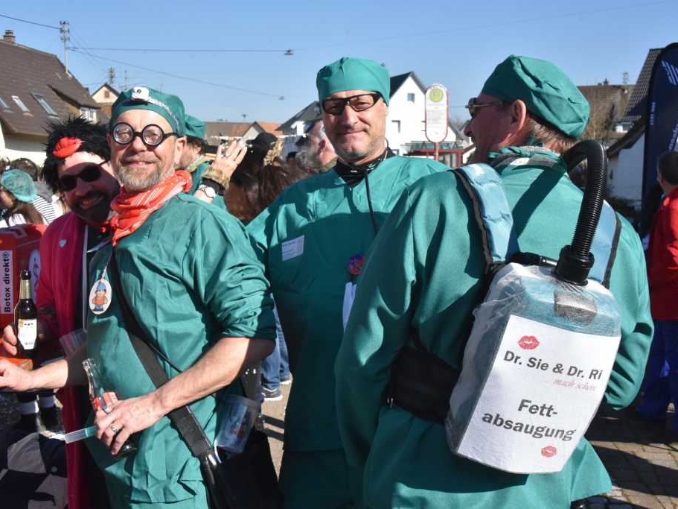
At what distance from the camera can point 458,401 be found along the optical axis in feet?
4.19

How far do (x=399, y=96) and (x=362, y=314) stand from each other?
194 ft

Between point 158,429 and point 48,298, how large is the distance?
1238 mm

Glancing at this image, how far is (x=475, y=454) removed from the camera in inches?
49.4

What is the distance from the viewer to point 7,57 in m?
36.1

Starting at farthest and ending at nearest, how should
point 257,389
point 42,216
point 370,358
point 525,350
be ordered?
point 42,216 > point 257,389 > point 370,358 > point 525,350

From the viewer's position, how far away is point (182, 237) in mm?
1919

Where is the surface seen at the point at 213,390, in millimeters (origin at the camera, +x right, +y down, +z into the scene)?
(-411, 444, 1886)

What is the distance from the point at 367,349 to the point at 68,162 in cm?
188

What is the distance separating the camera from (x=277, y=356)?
5361mm

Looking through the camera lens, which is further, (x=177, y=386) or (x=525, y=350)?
(x=177, y=386)

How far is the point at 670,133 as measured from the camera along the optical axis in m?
6.90

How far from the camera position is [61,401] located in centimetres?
241

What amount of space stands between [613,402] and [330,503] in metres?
1.00

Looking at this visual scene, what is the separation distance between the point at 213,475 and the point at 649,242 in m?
4.41

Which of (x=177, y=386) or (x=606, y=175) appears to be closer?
(x=606, y=175)

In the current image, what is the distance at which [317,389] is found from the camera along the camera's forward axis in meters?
2.08

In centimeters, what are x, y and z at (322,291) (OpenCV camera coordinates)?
(-6, 13, 209)

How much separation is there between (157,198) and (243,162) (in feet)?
9.44

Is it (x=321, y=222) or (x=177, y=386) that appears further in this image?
(x=321, y=222)

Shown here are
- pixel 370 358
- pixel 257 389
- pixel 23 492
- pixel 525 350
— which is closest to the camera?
pixel 525 350

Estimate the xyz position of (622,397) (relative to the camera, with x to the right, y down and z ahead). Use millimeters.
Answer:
(775, 391, 1594)

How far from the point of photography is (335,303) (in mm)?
2063
